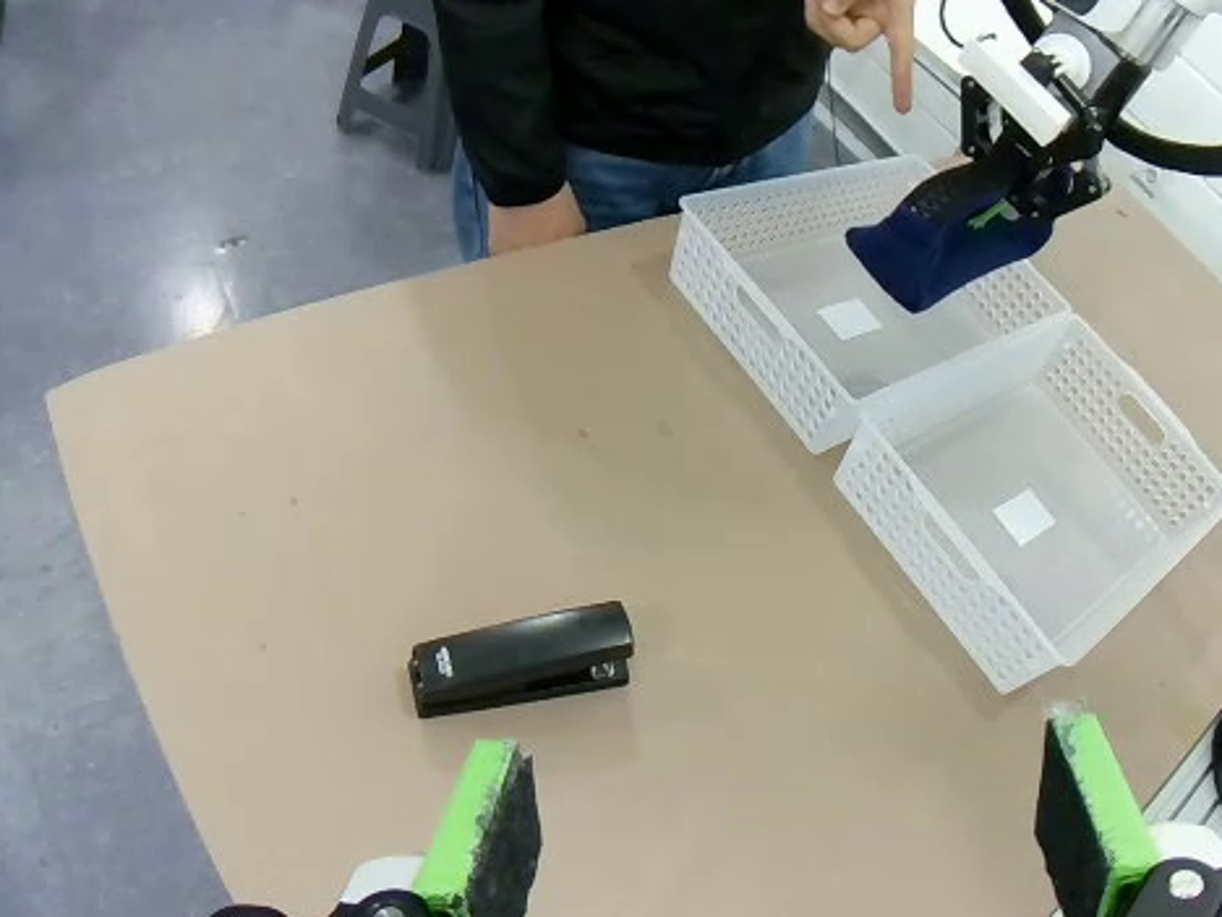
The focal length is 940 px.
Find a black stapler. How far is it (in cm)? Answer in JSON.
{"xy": [565, 651], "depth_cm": 47.0}
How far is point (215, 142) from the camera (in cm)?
183.5
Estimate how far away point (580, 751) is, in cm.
49.1
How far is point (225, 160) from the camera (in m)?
1.817
